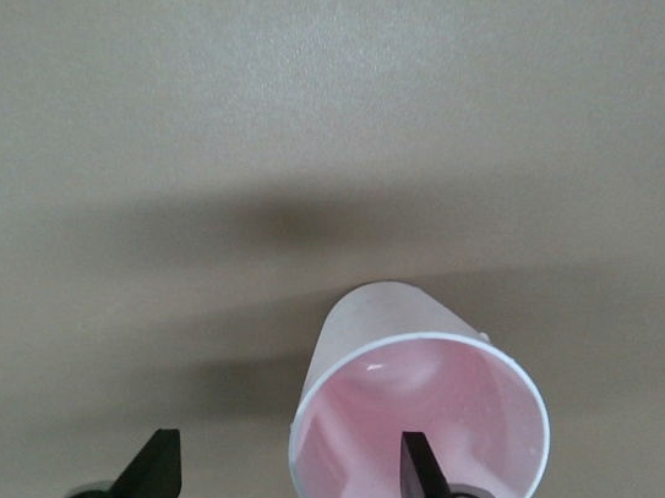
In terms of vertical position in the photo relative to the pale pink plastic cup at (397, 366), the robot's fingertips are further down.
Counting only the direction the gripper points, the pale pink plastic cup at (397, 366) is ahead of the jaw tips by 6 cm.
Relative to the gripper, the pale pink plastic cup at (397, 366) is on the right.
